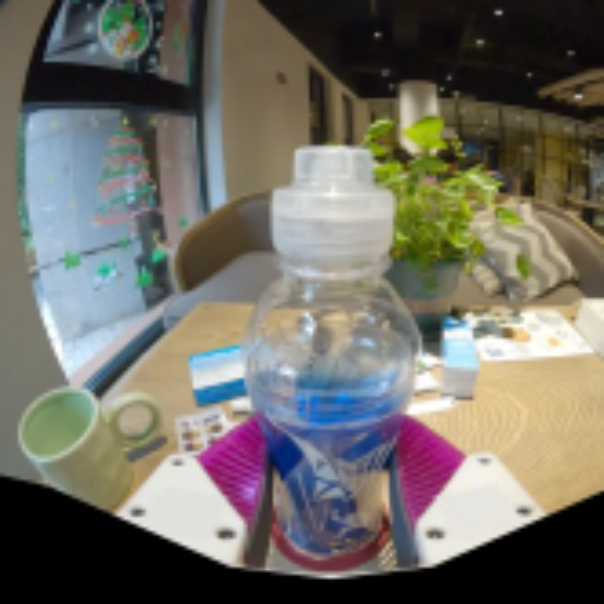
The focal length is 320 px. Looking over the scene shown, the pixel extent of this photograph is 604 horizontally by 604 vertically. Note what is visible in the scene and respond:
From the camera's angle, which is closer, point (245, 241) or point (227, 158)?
point (245, 241)

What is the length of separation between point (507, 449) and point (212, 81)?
75.73 inches

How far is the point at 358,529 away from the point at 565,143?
288.76 inches

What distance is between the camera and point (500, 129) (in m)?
4.556

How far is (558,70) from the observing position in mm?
2482

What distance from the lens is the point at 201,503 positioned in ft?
0.251

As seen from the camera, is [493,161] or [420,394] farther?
[493,161]

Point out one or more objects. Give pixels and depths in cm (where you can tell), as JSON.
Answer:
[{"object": "wooden table", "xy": [562, 431], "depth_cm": 22.4}, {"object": "pale green cup", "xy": [63, 438]}, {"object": "window", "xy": [107, 176]}, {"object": "clear plastic water bottle", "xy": [329, 340]}, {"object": "potted green plant", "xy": [442, 205], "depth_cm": 33.4}]

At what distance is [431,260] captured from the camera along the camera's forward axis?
0.363 m

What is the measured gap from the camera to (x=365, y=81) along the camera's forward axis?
4.768 metres

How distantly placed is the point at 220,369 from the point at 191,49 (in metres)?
1.769

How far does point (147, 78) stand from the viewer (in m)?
0.991

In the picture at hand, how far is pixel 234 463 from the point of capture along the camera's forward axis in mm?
100

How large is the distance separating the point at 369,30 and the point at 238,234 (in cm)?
380.5

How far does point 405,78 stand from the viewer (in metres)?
3.802

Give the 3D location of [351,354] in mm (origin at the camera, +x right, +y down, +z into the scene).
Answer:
(13, 15, 87)

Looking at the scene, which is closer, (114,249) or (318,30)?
(114,249)

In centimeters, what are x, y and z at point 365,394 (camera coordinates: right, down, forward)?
(1.8, 2.6, 8.6)
